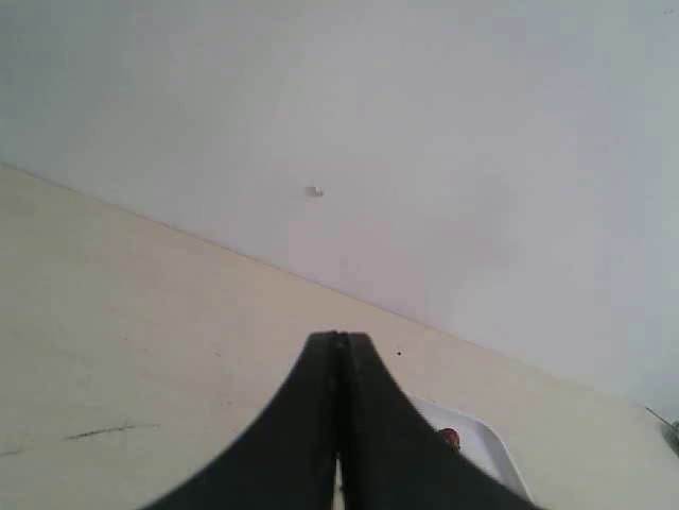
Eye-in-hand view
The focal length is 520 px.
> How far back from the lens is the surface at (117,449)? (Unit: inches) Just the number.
14.0
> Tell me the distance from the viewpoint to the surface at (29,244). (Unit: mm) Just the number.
508
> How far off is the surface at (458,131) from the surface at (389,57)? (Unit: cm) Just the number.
13.3
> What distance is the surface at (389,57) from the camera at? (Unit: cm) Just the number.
62.4
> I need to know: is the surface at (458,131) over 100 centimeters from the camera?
no
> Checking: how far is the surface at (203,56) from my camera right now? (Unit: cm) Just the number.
59.8
